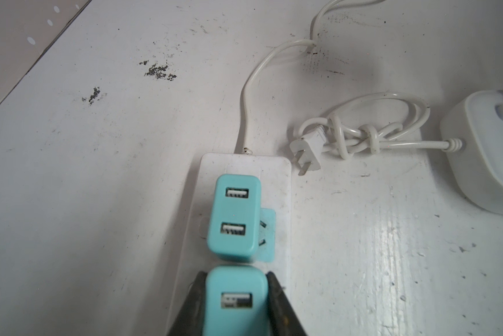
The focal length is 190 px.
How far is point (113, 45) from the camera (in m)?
0.306
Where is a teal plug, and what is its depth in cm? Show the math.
Location: (235, 313)
Endpoints: (205, 305), (267, 305)
Size in pixels = 267 - 205 = 62 px
Physical size ≈ 2.4 cm
Depth = focal length * physical size / size in pixels = 190 * 2.4 / 62 = 7.4 cm
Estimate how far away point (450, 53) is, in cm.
22.8
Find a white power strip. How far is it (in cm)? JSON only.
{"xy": [270, 169], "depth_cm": 15.9}
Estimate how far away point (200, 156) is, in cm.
20.6
